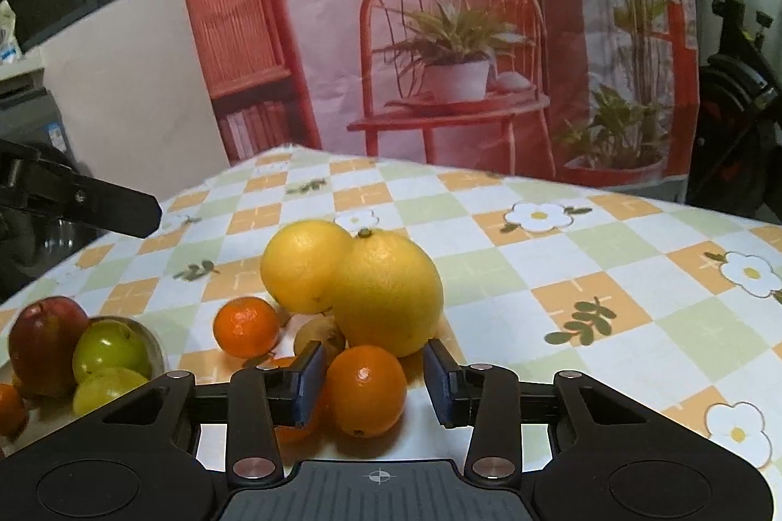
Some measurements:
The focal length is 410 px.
- If you number the objects in this photo along a horizontal line so that the dark red apple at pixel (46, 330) gets a larger number than the orange at pixel (364, 380), do you start counting from the right or left?
- right
- Suppose the dark red apple gets towed away from the orange at pixel (364, 380). Which side of the dark red apple is at the front, right or left?
- left
